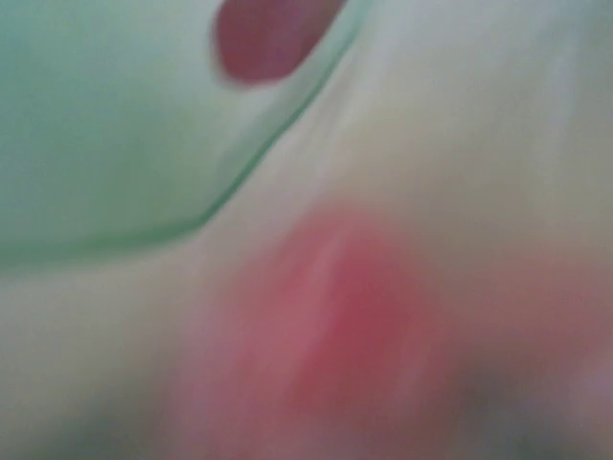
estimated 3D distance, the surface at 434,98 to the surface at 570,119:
6.4 centimetres
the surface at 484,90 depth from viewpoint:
16.2 centimetres
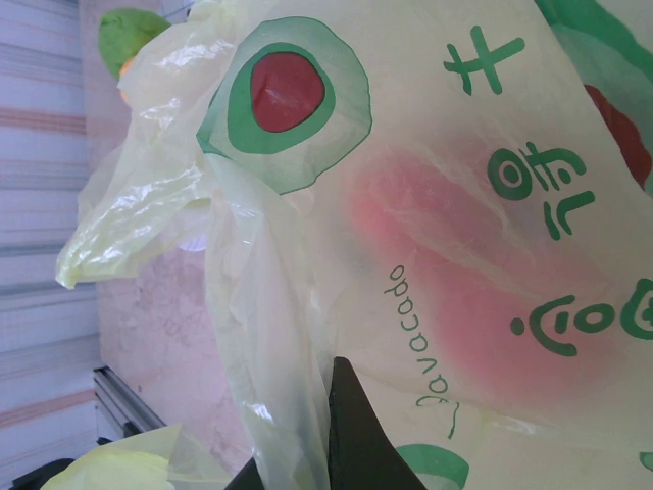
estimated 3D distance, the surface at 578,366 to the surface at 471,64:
13.0 centimetres
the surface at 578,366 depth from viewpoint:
15.5 centimetres
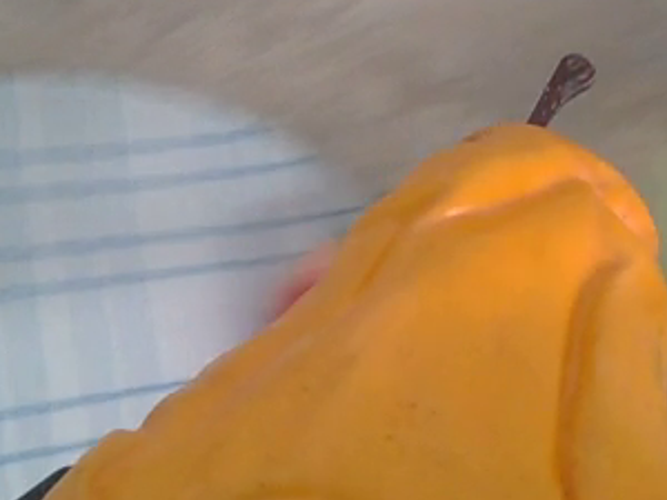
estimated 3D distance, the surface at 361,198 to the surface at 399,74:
6.6 centimetres
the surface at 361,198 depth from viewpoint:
30.3 centimetres
